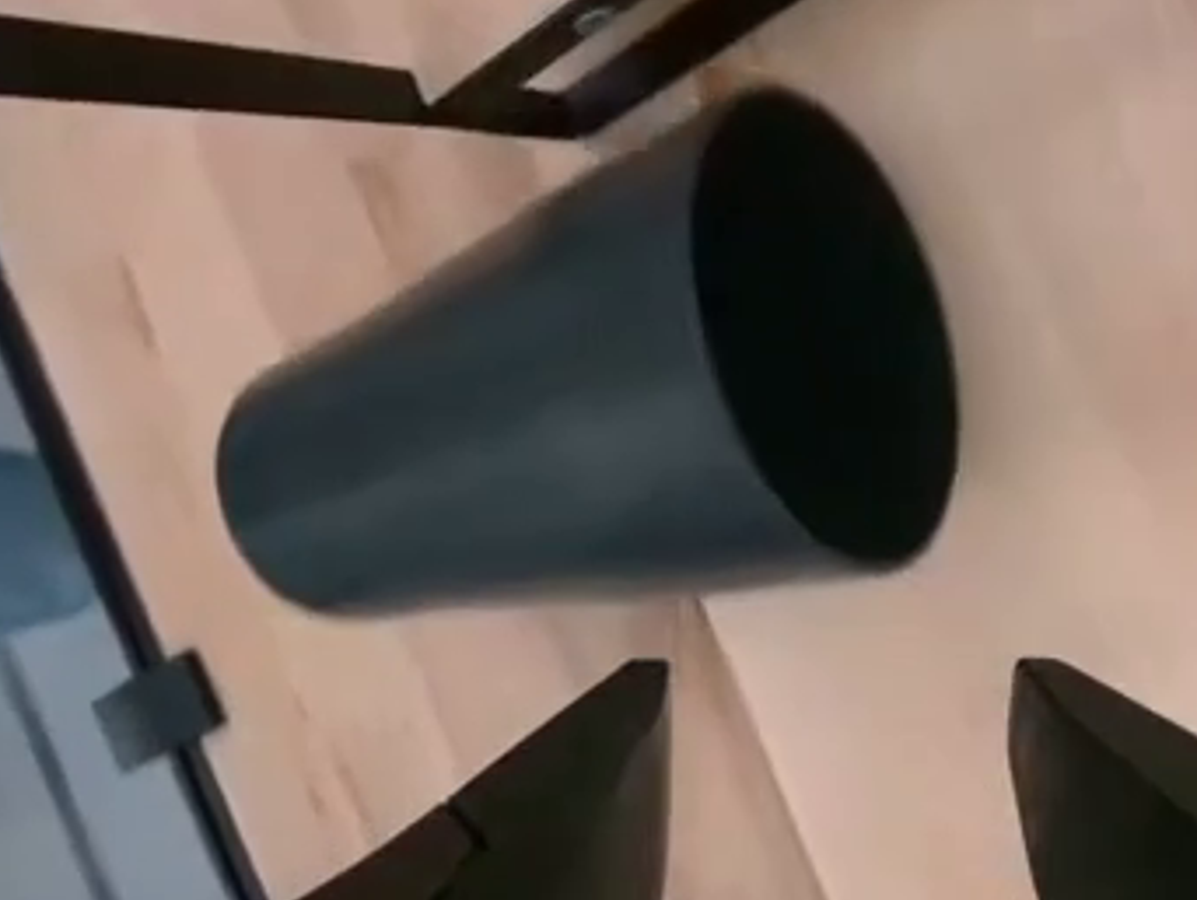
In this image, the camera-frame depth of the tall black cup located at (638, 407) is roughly 15 centimeters.
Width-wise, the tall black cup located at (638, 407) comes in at 6 centimeters.
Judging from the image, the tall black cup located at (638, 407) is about 13 centimeters long.
